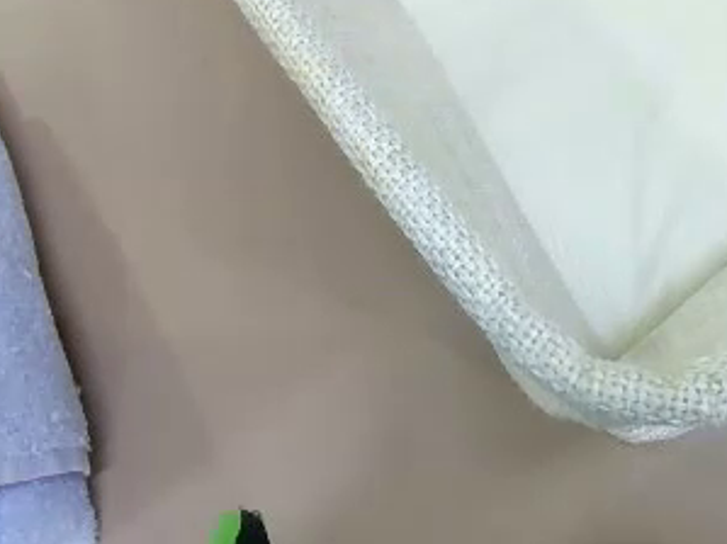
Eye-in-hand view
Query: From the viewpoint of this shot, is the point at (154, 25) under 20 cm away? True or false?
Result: False.
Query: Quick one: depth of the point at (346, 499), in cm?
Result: 25.1 cm.
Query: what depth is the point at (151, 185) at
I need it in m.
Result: 0.281 m.
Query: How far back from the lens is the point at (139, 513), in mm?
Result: 268 mm.
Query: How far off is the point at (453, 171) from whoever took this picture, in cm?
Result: 13.1 cm.
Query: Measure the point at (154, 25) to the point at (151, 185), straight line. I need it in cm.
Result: 5.7 cm.
